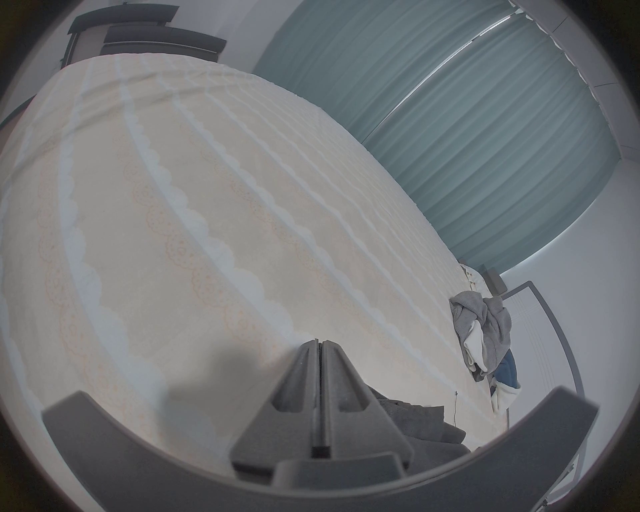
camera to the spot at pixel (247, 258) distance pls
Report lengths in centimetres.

11.7 centimetres.

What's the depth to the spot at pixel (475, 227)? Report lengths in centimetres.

113.0 centimetres.

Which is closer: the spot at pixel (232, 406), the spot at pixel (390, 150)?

The spot at pixel (232, 406).

